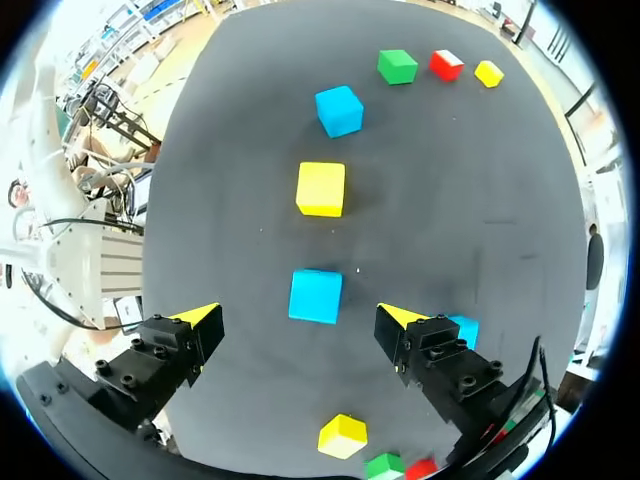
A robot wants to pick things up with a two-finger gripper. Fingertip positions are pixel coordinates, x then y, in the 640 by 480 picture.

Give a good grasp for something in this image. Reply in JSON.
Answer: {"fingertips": [[309, 127], [366, 110]]}

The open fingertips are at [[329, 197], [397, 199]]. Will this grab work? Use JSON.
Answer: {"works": false, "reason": "finger_hits_object"}

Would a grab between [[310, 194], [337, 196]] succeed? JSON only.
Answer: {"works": false, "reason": "too_narrow"}

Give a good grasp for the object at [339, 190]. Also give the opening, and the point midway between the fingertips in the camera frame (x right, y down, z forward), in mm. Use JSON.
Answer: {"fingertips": [[290, 195], [358, 195]], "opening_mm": 52, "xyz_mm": [14, -28, 155]}

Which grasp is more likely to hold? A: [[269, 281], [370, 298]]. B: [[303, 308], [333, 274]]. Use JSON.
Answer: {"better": "A", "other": "too_narrow"}

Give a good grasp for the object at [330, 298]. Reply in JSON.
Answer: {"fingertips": [[282, 289], [355, 295]]}

